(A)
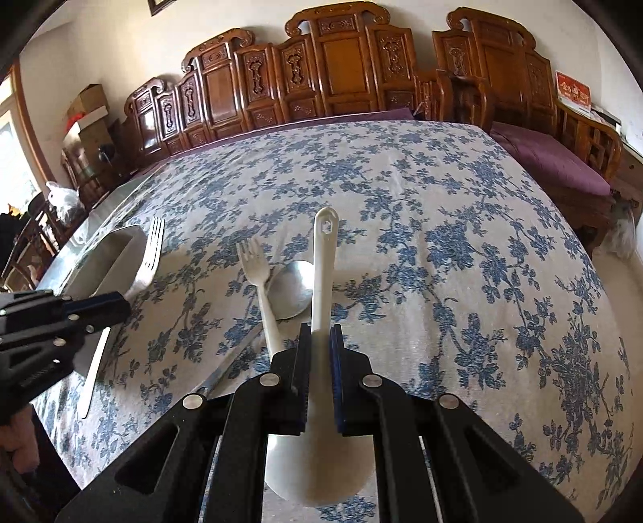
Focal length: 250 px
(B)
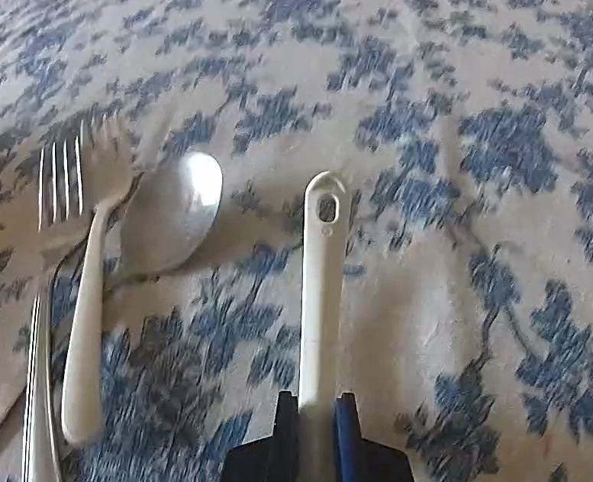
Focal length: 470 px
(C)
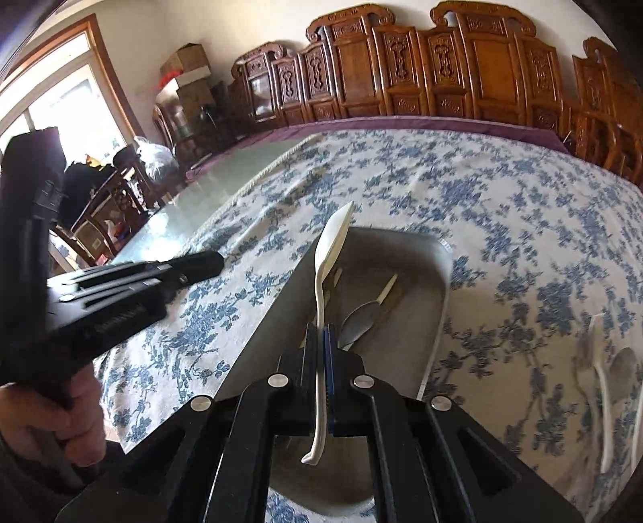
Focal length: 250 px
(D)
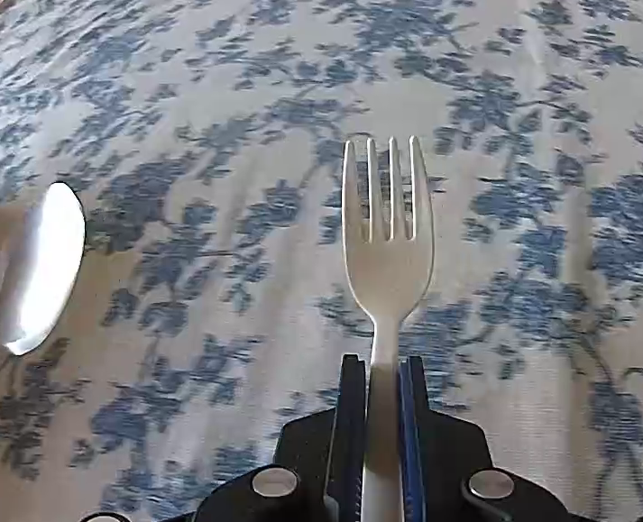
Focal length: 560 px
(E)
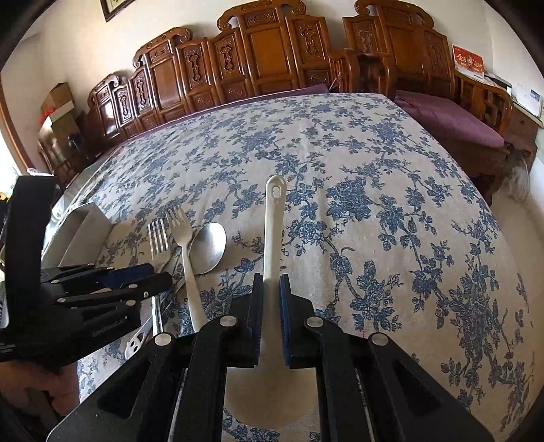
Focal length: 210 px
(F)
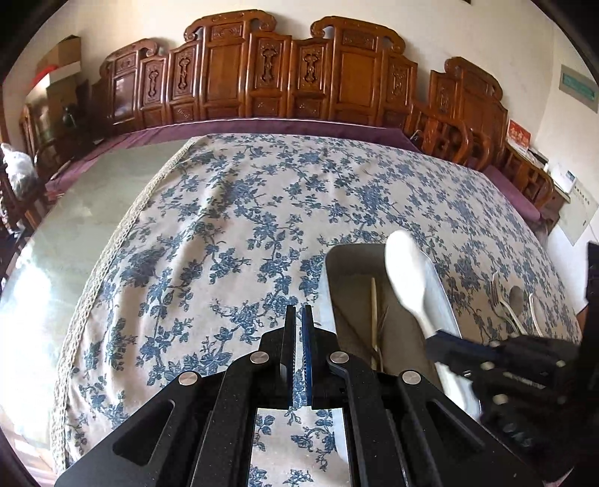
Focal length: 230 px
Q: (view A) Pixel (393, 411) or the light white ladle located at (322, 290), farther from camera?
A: the light white ladle located at (322, 290)
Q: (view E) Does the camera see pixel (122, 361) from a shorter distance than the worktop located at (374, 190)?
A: yep
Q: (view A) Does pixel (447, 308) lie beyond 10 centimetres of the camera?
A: yep
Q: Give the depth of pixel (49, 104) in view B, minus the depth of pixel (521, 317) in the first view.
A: 12.8 centimetres
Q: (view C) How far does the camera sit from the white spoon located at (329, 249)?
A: 13.7 centimetres
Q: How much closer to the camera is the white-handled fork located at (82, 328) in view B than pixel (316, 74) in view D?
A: 15.0 centimetres
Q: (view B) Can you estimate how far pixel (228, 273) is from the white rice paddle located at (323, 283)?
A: 3.8 centimetres
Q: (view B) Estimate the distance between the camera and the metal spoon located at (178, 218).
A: 17.3 centimetres
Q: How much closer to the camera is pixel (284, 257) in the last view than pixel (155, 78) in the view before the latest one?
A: 72.0 centimetres
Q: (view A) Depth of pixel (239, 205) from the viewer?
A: 33.3 centimetres
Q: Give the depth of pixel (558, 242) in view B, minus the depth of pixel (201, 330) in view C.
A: -10.3 centimetres
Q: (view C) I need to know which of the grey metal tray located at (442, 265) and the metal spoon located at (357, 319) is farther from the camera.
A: the metal spoon
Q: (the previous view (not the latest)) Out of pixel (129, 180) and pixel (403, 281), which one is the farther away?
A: pixel (129, 180)
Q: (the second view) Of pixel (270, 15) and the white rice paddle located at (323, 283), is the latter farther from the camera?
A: nope
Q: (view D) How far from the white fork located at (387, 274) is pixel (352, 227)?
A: 2.0 centimetres
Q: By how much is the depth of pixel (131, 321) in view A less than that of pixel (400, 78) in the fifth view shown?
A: 55.7 centimetres
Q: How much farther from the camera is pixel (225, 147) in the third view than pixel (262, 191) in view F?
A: 111.5 centimetres
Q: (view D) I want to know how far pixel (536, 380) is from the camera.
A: 15.6 centimetres
